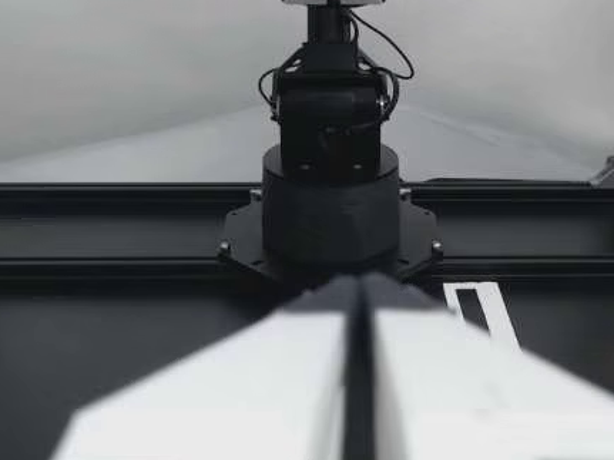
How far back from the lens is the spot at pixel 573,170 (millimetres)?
about 854 millimetres
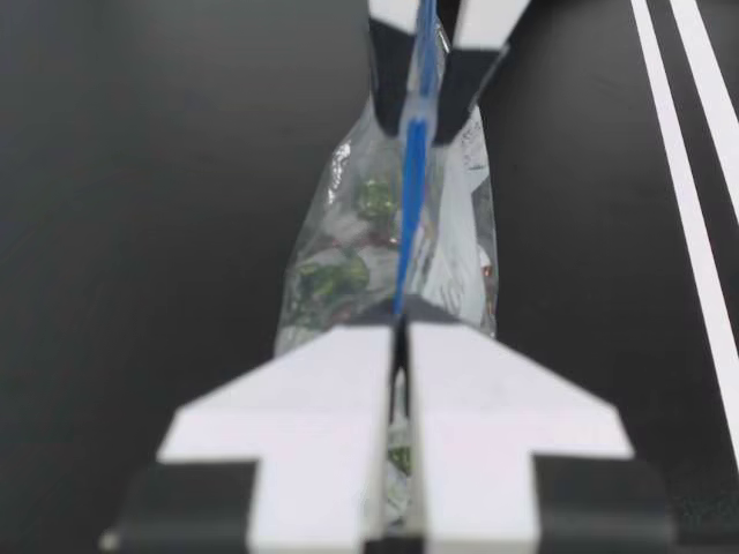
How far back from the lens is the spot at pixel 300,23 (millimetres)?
about 433 millimetres
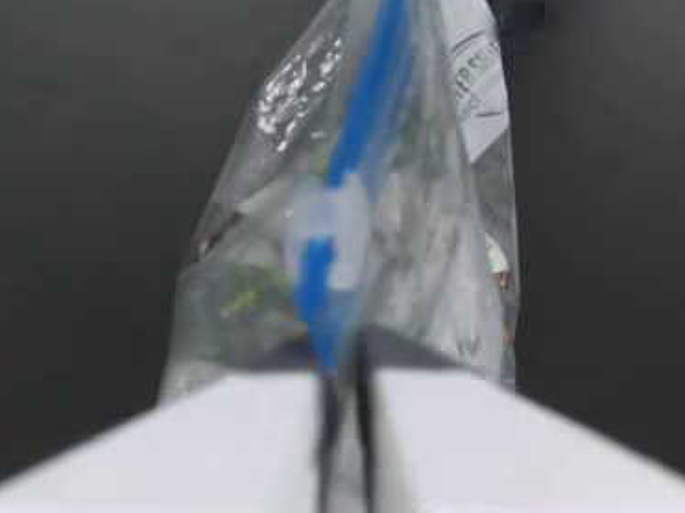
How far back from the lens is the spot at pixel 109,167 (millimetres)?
about 341 millimetres
